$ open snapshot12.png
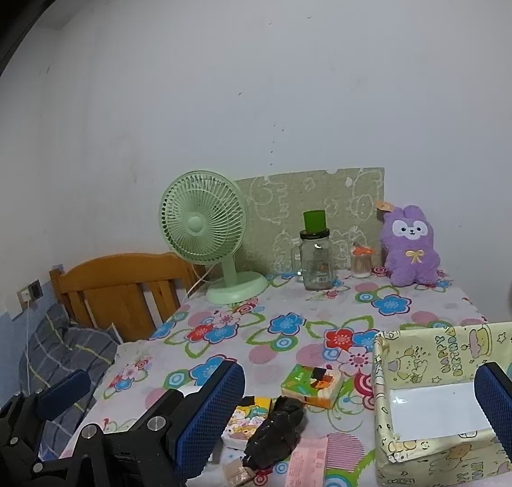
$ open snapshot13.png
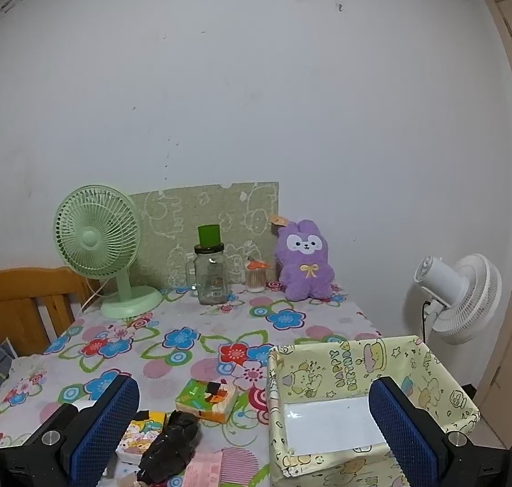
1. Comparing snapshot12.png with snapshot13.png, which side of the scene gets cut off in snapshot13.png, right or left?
left
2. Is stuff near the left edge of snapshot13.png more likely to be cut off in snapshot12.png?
no
